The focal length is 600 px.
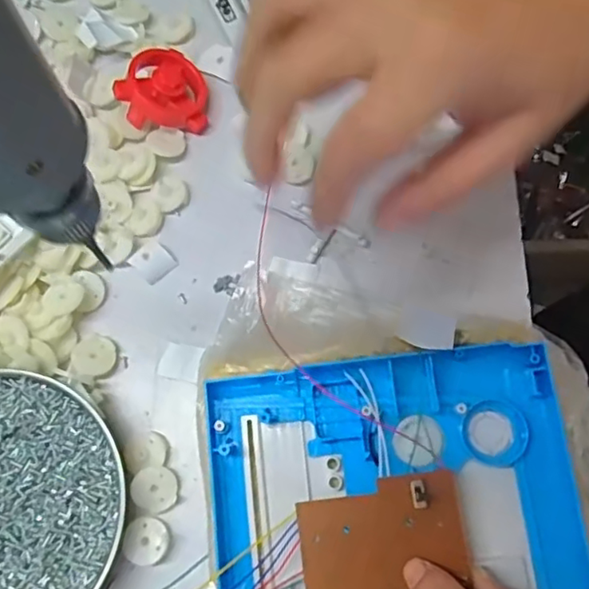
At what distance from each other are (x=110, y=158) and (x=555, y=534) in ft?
1.01

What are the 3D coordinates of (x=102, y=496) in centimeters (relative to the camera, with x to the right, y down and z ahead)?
(-9.9, 10.4, 30.7)

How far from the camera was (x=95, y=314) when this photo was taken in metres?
0.34

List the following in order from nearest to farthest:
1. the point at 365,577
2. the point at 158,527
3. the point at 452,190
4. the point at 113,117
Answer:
the point at 452,190 < the point at 365,577 < the point at 158,527 < the point at 113,117

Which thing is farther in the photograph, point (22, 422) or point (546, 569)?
point (22, 422)

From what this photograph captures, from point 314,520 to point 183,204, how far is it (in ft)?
0.64

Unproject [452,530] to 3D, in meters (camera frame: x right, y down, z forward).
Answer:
(0.070, 0.105, 0.266)

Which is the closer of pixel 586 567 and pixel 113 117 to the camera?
pixel 586 567

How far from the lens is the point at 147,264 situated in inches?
13.59

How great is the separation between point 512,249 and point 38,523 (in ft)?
0.97

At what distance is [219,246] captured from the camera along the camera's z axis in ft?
1.16

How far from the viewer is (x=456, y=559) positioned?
263 mm

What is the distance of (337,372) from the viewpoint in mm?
285

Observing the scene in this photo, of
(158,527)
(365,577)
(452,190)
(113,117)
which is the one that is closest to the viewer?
(452,190)

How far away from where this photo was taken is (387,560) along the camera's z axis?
0.27m

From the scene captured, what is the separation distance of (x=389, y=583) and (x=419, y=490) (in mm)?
43

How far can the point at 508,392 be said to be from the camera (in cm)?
28.2

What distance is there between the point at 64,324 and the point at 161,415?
74mm

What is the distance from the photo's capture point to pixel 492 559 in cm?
27.5

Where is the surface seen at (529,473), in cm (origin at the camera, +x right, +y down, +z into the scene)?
(11.0, 8.4, 27.8)

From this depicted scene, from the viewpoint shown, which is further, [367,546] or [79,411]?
[79,411]

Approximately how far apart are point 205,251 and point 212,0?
6.38 inches

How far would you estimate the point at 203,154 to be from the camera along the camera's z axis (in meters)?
0.37
